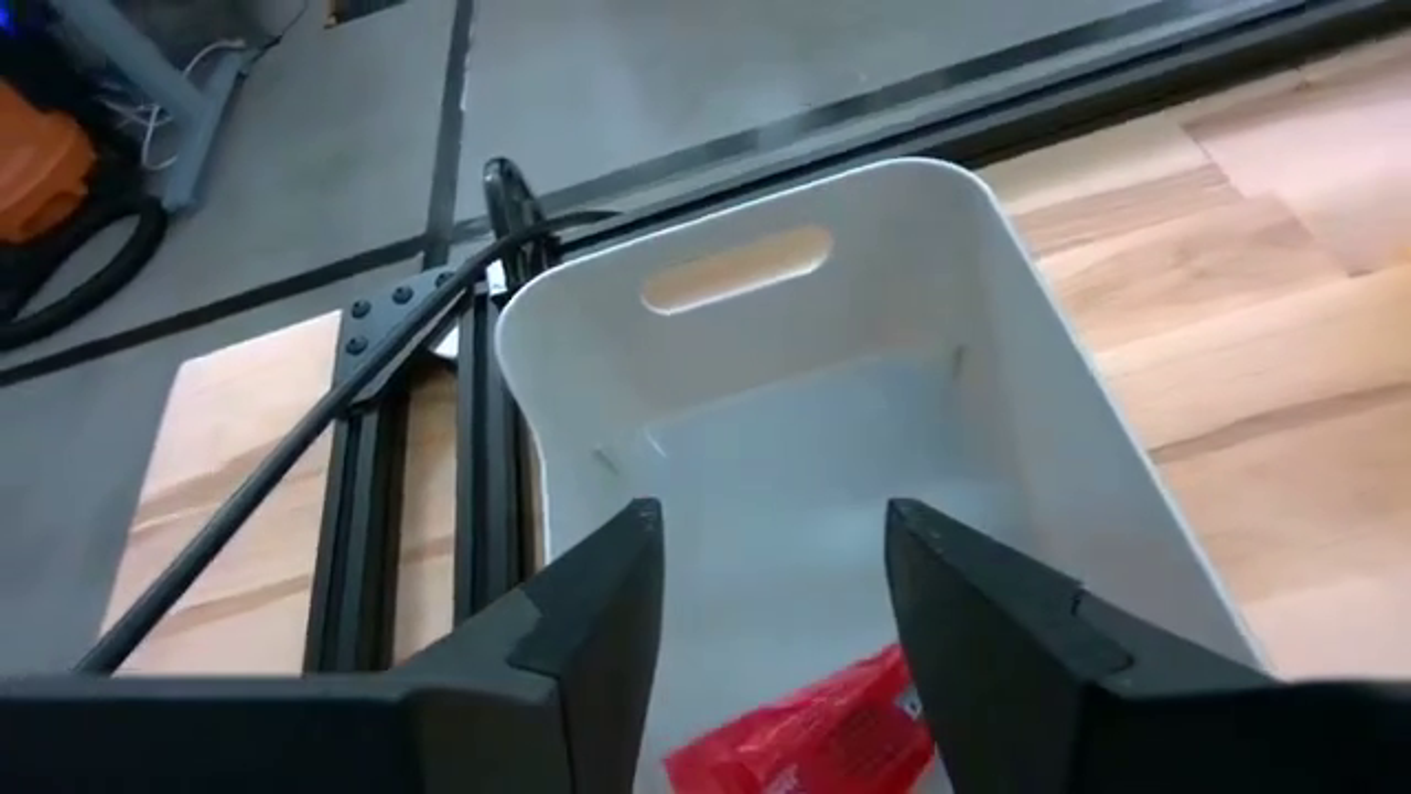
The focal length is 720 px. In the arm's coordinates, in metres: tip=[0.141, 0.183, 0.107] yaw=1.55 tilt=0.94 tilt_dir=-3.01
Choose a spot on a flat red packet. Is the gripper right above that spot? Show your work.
Flat red packet: at (816, 728)
Going straight down, the gripper lands at: (833, 680)
Gap right in the picture ≈ -0.005 m
Gap up in the picture ≈ -0.013 m
Picture right, in the arm's axes = (cos(yaw), sin(yaw)) = (cos(1.55), sin(1.55)) = (0.021, 1.000)
Picture up, in the arm's axes = (-sin(yaw), cos(yaw)) = (-1.000, 0.021)
Move = gap right · picture right + gap up · picture up = -0.005 · (0.021, 1.000) + (-0.013) · (-1.000, 0.021) = (0.013, -0.005) m
Target = tip + move = (0.141, 0.183) + (0.013, -0.005) = (0.154, 0.178) m
Length of the move = √(0.013² + (-0.005)²) = 0.014 m
Lined up (within 0.02 m)? 0.014 < 0.02, so yes
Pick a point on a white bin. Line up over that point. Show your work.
White bin: at (885, 378)
Going straight down, the gripper lands at: (833, 680)
Gap right in the picture ≈ 0.027 m
Gap up in the picture ≈ 0.099 m
Picture right, in the arm's axes = (cos(yaw), sin(yaw)) = (cos(1.55), sin(1.55)) = (0.021, 1.000)
Picture up, in the arm's axes = (-sin(yaw), cos(yaw)) = (-1.000, 0.021)
Move = gap right · picture right + gap up · picture up = 0.027 · (0.021, 1.000) + 0.099 · (-1.000, 0.021) = (-0.098, 0.029) m
Target = tip + move = (0.141, 0.183) + (-0.098, 0.029) = (0.043, 0.212) m
Length of the move = √((-0.098)² + 0.029²) = 0.102 m
Lined up before the move (within 0.02 m)? 0.102 ≥ 0.02, so no
